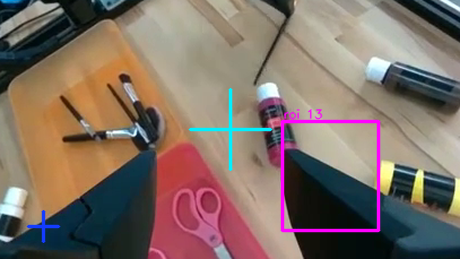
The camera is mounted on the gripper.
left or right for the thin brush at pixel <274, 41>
right
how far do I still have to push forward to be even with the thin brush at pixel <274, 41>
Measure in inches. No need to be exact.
17 inches
